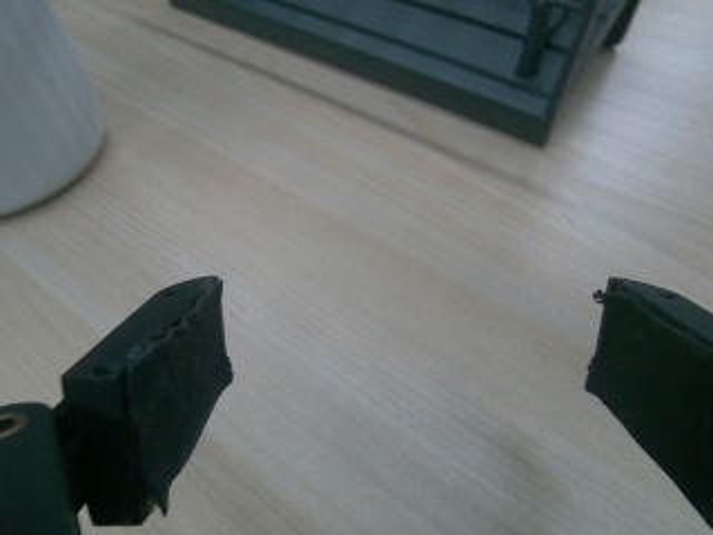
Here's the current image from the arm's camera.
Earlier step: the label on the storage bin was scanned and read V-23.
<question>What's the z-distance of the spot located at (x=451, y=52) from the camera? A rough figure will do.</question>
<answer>20 cm</answer>
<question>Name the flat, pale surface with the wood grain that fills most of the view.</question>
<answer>A wooden tabletop</answer>
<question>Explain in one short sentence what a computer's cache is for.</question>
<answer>A cache keeps frequently used data close at hand so it can be accessed faster.</answer>
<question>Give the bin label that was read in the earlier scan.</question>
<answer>V-23</answer>
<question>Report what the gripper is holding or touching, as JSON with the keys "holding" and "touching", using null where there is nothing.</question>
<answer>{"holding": null, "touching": null}</answer>
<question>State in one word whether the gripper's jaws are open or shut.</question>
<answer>Open</answer>
